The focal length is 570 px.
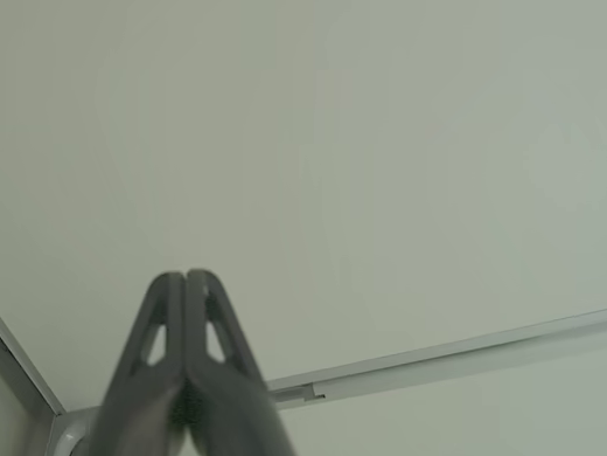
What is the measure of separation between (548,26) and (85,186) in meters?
0.563

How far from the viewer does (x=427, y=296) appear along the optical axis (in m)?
0.862

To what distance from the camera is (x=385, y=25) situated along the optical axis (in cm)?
65.1

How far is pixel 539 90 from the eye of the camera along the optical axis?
28.21 inches

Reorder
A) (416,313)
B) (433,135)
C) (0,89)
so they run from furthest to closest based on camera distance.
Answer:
(416,313)
(433,135)
(0,89)

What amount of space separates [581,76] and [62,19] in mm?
588

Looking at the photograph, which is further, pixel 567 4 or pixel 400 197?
pixel 400 197

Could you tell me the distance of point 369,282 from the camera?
0.838 meters

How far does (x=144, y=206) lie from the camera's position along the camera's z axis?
0.723 m

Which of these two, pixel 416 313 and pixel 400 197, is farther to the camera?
pixel 416 313

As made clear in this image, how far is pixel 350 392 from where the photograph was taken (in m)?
0.958

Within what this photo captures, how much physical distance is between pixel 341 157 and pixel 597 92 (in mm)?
298

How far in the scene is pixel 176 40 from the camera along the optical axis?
24.53 inches

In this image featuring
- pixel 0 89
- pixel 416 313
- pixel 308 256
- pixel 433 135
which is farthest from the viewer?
pixel 416 313

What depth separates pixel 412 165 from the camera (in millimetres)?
747

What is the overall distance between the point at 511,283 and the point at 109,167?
0.582m

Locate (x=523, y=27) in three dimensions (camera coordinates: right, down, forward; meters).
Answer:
(0.236, -0.218, 0.675)

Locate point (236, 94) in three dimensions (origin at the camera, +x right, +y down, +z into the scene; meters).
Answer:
(-0.078, -0.155, 0.665)

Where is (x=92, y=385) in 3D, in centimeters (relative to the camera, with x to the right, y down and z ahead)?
(-33.9, 25.7, 88.1)

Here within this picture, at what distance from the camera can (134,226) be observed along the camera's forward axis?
2.421ft

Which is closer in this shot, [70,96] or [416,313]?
[70,96]

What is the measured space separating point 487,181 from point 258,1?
0.367m

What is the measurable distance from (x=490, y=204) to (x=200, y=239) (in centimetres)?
38.0
